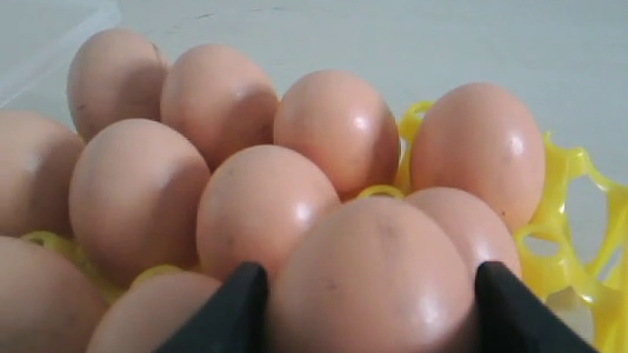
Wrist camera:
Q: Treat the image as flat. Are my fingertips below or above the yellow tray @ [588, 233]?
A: below
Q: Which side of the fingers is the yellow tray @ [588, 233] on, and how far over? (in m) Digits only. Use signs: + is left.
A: -0.084
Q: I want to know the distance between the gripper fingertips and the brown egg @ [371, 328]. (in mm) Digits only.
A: 31
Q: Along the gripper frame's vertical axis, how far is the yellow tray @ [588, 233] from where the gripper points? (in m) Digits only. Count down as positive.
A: 0.037
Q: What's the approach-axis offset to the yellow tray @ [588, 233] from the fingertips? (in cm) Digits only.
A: 9.7
